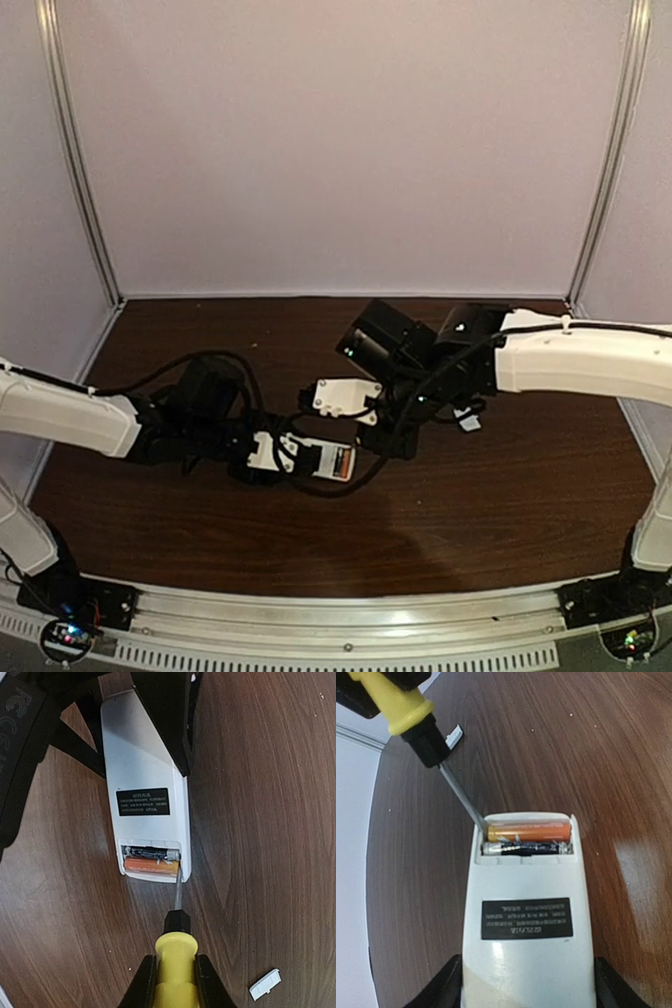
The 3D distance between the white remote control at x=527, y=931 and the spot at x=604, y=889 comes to 76 mm.
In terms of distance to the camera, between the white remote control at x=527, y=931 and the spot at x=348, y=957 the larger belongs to the spot at x=348, y=957.
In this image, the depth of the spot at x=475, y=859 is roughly 110 mm.
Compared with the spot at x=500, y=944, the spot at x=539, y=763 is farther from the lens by 114 mm.
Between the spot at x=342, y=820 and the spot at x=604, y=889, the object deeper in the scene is the spot at x=342, y=820.
